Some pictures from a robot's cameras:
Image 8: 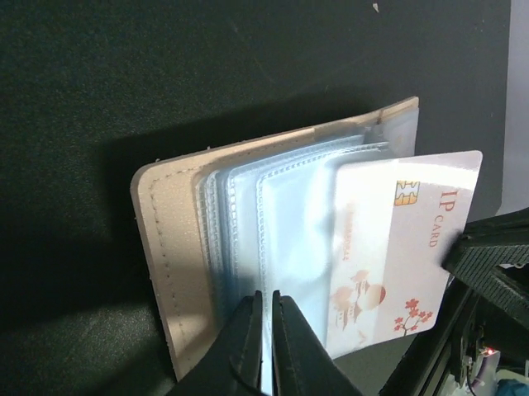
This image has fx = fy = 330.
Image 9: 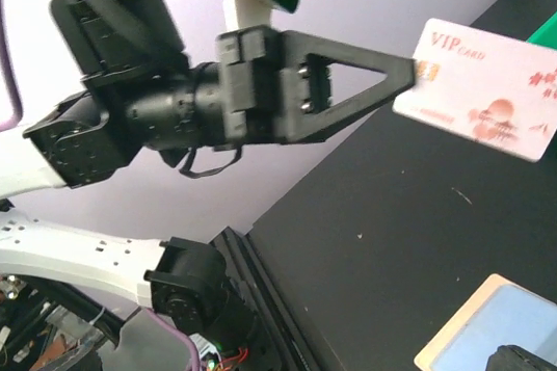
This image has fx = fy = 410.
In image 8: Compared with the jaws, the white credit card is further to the right in the image.
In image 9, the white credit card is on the right.
